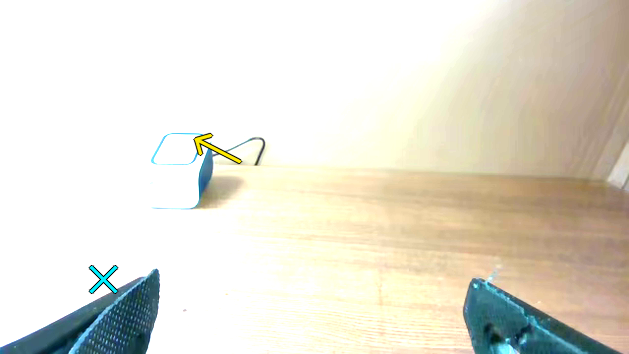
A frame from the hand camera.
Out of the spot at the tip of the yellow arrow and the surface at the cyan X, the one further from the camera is the spot at the tip of the yellow arrow.
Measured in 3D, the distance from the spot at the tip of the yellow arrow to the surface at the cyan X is 0.25 m.
